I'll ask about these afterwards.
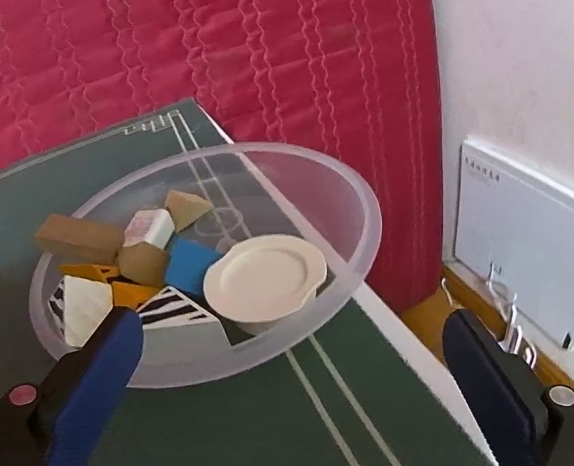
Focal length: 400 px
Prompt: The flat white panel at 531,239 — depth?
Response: roughly 27.2 in

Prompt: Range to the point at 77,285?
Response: roughly 7.8 in

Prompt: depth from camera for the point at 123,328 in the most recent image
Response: roughly 3.8 in

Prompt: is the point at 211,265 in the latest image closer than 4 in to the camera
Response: no

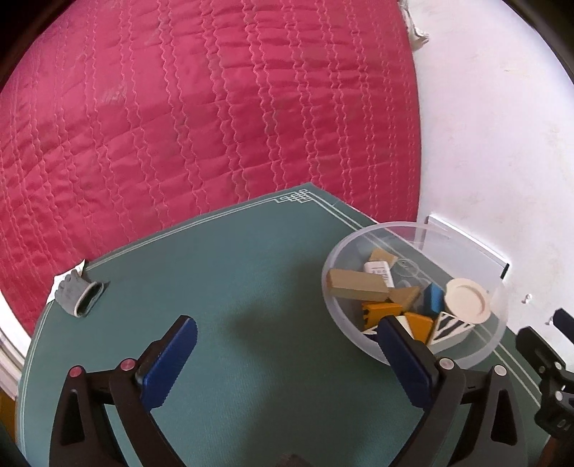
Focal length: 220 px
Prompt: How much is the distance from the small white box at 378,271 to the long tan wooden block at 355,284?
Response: roughly 2.2 in

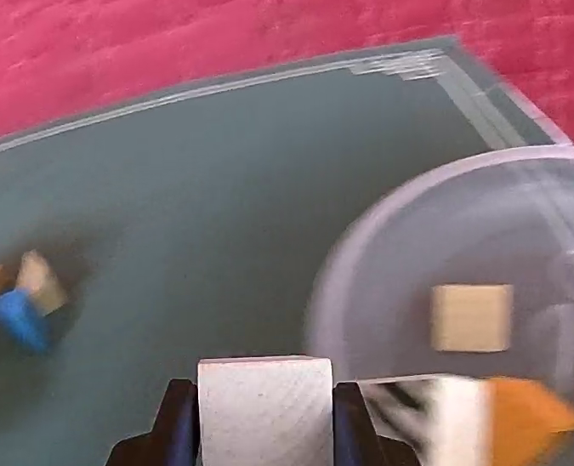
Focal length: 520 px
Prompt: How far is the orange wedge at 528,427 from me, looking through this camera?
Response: roughly 5.8 in

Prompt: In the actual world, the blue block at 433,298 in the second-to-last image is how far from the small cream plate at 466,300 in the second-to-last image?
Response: roughly 2.0 in

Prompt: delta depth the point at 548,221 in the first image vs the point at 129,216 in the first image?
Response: roughly 12.8 in

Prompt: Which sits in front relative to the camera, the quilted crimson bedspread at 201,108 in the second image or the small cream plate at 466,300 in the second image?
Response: the small cream plate

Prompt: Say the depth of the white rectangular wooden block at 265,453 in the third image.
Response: roughly 4.2 in

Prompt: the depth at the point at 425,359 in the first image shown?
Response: roughly 7.0 in

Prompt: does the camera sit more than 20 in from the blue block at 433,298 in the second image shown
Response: no

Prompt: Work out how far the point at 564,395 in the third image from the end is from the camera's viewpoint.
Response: roughly 2.6 in

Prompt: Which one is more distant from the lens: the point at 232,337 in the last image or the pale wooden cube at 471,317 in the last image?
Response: the point at 232,337 in the last image

